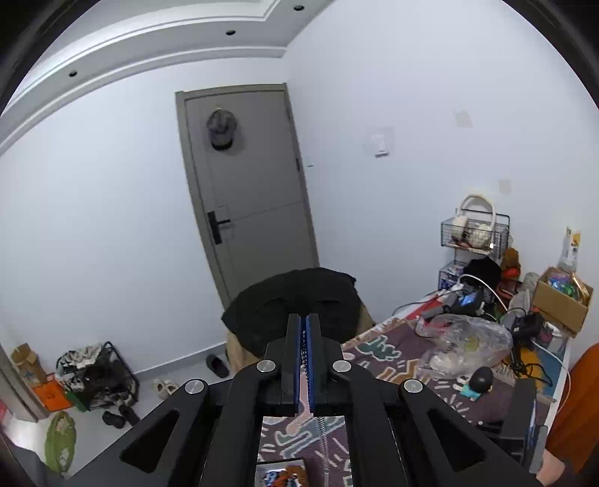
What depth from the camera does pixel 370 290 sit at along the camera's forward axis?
1489mm

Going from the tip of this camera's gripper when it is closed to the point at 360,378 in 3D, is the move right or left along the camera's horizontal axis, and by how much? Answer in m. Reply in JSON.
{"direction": "right", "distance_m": 0.021}

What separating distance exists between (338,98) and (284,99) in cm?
62.2

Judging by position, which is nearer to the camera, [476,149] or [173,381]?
[476,149]

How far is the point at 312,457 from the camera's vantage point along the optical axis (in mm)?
345

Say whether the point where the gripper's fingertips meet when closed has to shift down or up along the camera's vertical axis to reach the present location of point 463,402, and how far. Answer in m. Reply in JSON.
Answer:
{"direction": "down", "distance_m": 0.295}

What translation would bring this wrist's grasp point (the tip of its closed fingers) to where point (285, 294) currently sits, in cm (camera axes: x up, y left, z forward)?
(-8.0, 5.3, 64.0)

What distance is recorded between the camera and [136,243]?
49.97 inches

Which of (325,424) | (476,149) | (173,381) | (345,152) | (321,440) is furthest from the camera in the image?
(173,381)

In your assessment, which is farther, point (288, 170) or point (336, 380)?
point (288, 170)

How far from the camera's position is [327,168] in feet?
4.83

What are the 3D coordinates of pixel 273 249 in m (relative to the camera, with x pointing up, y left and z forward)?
(0.086, 0.216, 1.791)

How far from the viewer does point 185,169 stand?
1321 millimetres

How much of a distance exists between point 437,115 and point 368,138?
430 mm

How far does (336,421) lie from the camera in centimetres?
42.3

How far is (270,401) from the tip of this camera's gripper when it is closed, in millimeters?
65

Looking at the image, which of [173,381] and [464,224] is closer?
[464,224]

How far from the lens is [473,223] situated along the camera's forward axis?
67.3 cm

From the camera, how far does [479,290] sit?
0.53 meters

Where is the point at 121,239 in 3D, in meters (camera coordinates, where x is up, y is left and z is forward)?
(0.141, 1.217, 1.205)

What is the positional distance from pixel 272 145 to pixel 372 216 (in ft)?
3.05

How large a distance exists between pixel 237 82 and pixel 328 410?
6.256 ft

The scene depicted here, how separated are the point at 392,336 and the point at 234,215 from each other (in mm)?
1321

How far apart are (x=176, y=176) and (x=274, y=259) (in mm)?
979

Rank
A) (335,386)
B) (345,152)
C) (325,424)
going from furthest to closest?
1. (345,152)
2. (325,424)
3. (335,386)

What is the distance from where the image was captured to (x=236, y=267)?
5.492ft

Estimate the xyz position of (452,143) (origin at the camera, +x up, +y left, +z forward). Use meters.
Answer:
(0.462, -0.599, 0.682)
